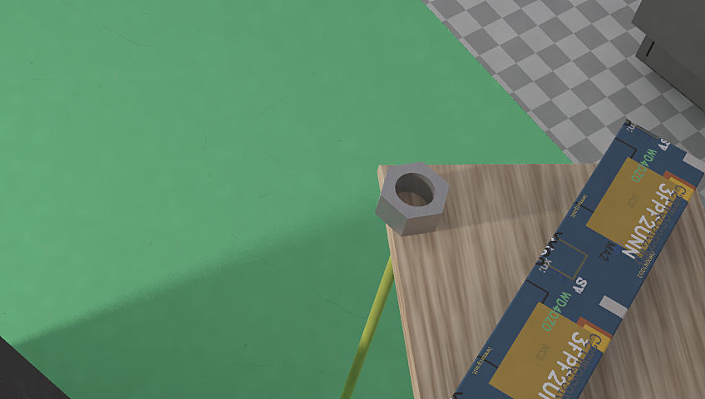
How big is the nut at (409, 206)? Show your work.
Real size ≈ 4.0 cm
Edges: (401, 236), (423, 162)
Size in pixels = √((423 - 401)² + (236 - 162)²) = 77 px
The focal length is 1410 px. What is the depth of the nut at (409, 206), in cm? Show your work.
Distance from the camera = focal length · real size / size in pixels = 1410 · 4.0 / 77 = 73.2 cm
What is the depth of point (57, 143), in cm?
104.6
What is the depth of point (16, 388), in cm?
69.7
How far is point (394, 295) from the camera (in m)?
1.020
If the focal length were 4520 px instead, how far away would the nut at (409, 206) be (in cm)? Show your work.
Distance from the camera = focal length · real size / size in pixels = 4520 · 4.0 / 77 = 234.8 cm
